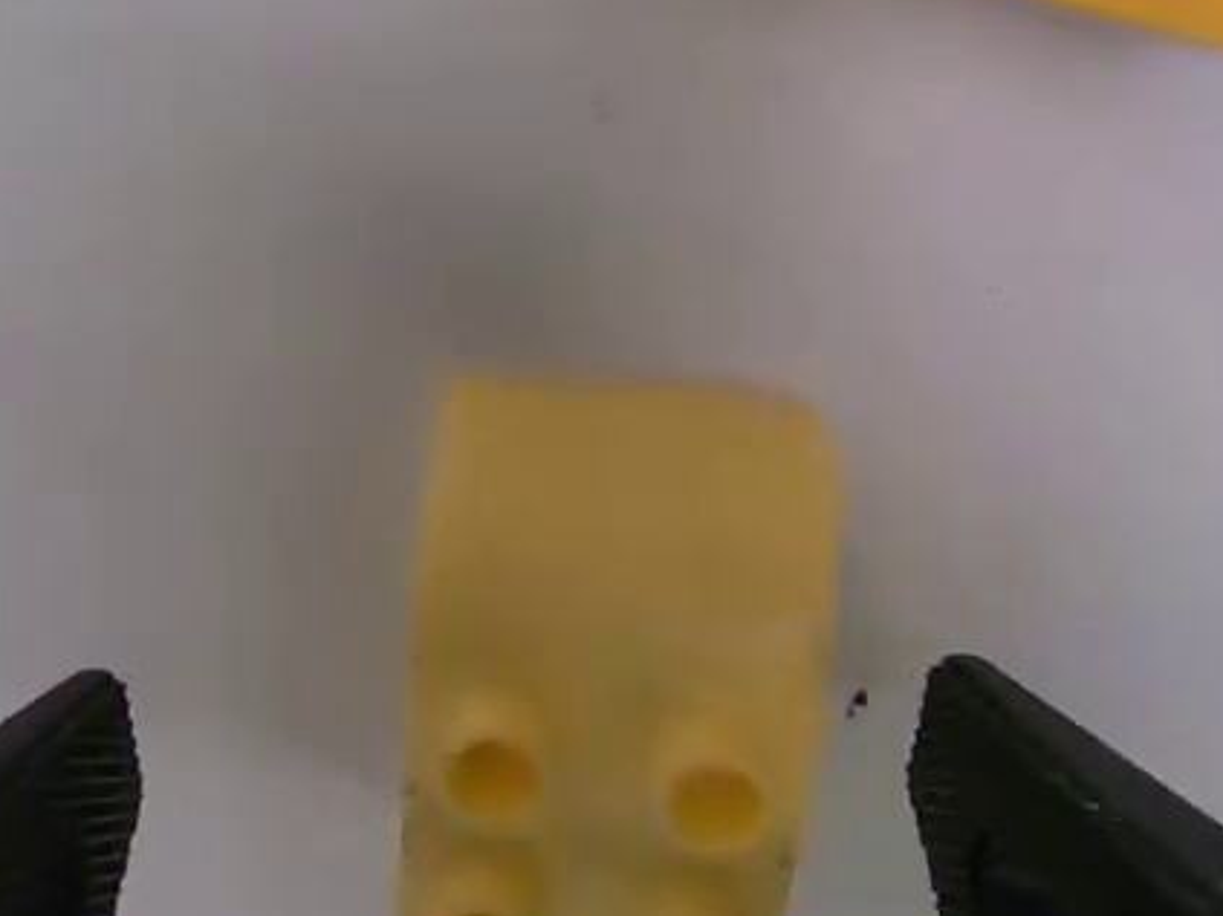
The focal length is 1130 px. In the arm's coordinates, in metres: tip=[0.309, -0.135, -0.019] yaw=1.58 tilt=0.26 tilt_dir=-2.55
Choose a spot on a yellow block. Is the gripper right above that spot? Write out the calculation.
Yellow block: at (617, 631)
Spot straight below the gripper: (528, 729)
Error right in the image ≈ 0.007 m
Error up in the image ≈ 0.014 m
Image right, in the arm's axes = (cos(yaw), sin(yaw)) = (cos(1.58), sin(1.58)) = (-0.009, 1.000)
Image up, in the arm's axes = (-sin(yaw), cos(yaw)) = (-1.000, -0.009)
Move = error right × image right + error up × image up = 0.007 × (-0.009, 1.000) + 0.014 × (-1.000, -0.009) = (-0.014, 0.007) m
New position = tip + move = (0.309, -0.135) + (-0.014, 0.007) = (0.295, -0.128) m
Length of the move = √((-0.014)² + 0.007²) = 0.016 m
Lined up (within 0.02 m)? 0.016 < 0.02, so yes
